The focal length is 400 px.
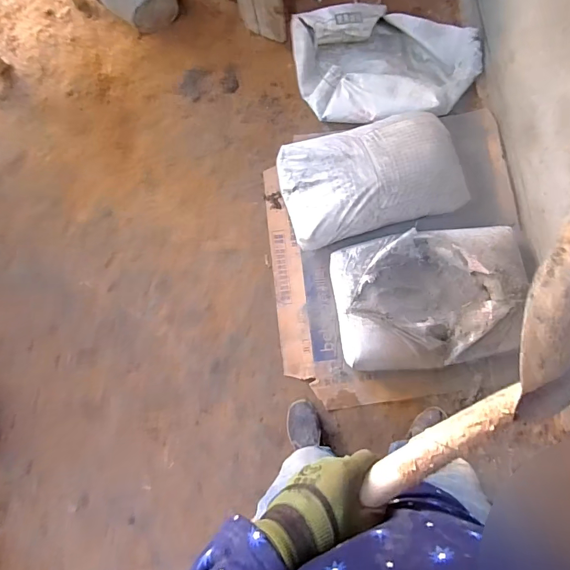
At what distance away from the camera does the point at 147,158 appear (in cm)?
168.6

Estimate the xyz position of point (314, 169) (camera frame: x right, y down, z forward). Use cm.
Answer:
(10.7, -40.4, 138.4)

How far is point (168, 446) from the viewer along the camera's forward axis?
149.6 cm

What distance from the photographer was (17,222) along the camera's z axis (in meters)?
1.758

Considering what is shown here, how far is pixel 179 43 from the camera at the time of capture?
1.786 meters

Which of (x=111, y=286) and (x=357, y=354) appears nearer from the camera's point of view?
(x=357, y=354)

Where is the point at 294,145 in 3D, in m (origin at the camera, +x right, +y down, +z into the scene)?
(0.038, -0.495, 1.404)

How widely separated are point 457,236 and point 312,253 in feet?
1.711

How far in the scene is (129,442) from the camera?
1.517 metres

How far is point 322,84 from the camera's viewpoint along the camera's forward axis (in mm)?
1603

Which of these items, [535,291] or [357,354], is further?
[357,354]

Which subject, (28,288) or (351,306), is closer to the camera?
(351,306)

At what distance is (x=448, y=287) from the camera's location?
1392 mm

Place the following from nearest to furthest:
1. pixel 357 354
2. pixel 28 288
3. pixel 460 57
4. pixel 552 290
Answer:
1. pixel 552 290
2. pixel 357 354
3. pixel 460 57
4. pixel 28 288

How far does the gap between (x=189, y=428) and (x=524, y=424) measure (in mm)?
1157

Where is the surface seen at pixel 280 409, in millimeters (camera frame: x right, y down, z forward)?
(-5, 420, 1435)

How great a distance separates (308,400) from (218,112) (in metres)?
1.199

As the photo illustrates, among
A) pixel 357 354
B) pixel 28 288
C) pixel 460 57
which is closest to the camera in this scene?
pixel 357 354

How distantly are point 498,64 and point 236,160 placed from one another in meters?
1.081

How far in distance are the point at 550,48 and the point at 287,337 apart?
49.26 inches

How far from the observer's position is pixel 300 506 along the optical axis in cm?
39.8

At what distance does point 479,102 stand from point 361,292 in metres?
0.945

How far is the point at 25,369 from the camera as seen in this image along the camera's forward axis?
160.5cm
